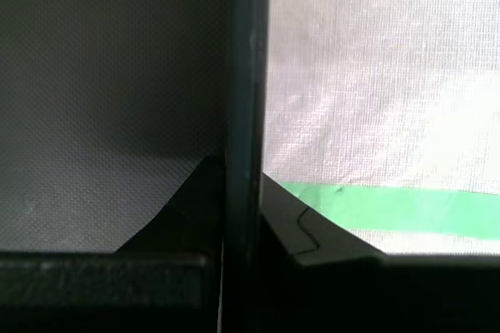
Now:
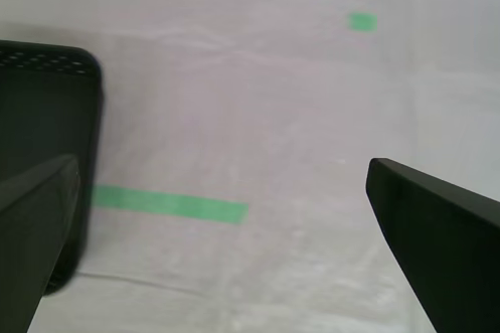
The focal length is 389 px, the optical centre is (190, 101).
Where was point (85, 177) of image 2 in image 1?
[239, 167]
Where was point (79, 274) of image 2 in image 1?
out of view
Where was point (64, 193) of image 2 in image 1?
on the gripper
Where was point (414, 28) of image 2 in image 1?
out of view
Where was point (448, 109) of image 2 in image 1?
out of view
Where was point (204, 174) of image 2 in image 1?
out of view
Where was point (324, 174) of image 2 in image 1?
out of view
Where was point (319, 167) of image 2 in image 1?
out of view
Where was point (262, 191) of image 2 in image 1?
out of view
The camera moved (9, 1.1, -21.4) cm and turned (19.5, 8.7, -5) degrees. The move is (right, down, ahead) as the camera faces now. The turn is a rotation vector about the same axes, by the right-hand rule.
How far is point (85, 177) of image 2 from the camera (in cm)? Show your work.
In image 1: (239, 167)
Lens distortion: small
Corrected for the turn = (239, 167) rotated by (-19.5, -8.7, 5) degrees = (169, 319)
Disparity in y = 319 - 177 = 142 px
Pixels from centre = 319 - 101 = 218 px
Depth = (focal length * move down - pixels from centre * move ahead) / disparity = (389 * 1.1 - 218 * (-21.4)) / 142 = (427.9 - (-4665.2)) / 142 = 5093.1 / 142 = 35.9 cm
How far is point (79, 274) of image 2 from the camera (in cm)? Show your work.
In image 1: out of view, so can't triangulate
Depth ≈ 34.2 cm
